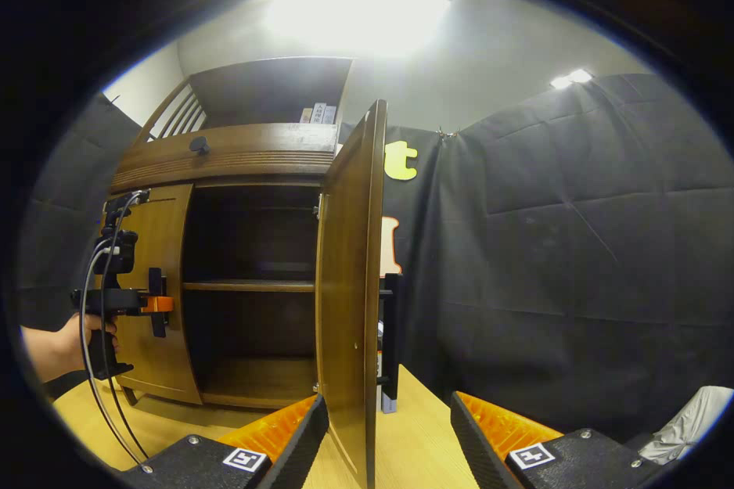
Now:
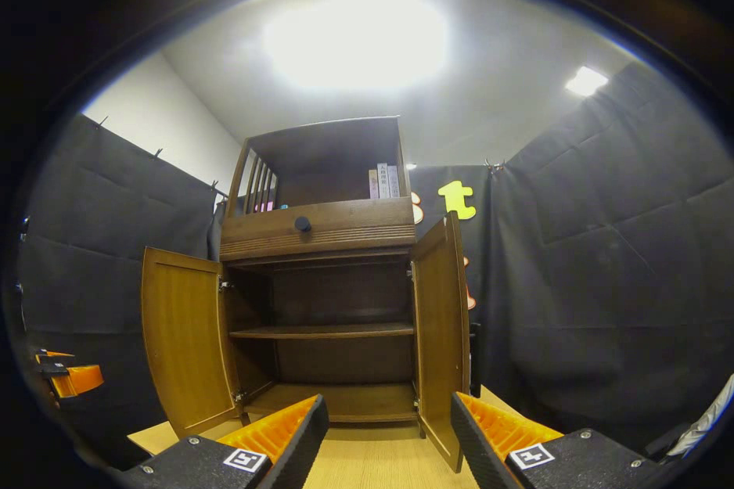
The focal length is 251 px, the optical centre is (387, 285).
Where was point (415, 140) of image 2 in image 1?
[368, 98]
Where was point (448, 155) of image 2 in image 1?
[399, 117]
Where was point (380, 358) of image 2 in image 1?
[281, 328]
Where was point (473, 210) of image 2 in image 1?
[413, 172]
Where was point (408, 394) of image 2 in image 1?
[308, 374]
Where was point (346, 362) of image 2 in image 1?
[241, 330]
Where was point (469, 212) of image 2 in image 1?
[408, 173]
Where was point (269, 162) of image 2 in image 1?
[202, 99]
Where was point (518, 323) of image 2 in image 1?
[447, 299]
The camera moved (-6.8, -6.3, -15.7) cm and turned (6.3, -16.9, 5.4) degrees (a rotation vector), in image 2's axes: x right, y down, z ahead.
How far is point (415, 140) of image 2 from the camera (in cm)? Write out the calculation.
In image 1: (368, 98)
Lens distortion: too large to triangulate
Depth ≈ 146.2 cm
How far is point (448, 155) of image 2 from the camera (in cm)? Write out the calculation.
In image 1: (399, 117)
Lens distortion: too large to triangulate
Depth ≈ 144.1 cm
